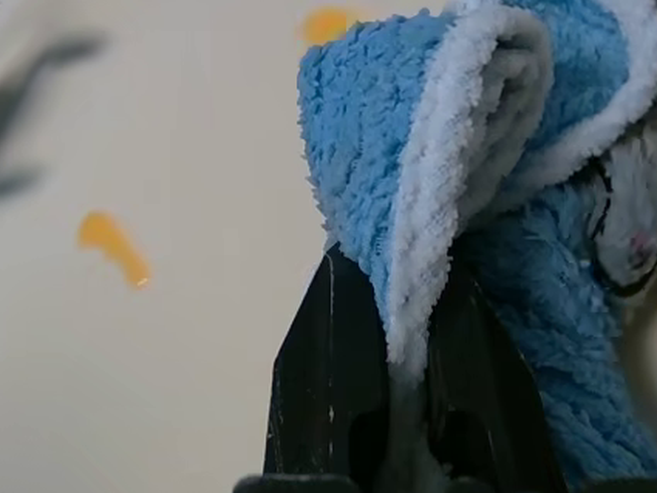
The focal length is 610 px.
[request] Range to the rag near 531,152, in cm? Leave out the unit. Write absent for anything that's not in the picture.
[reply] 10.5
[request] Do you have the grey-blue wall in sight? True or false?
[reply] false
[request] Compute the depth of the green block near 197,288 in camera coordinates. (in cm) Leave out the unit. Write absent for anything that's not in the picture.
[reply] absent
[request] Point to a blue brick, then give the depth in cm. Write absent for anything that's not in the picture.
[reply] absent
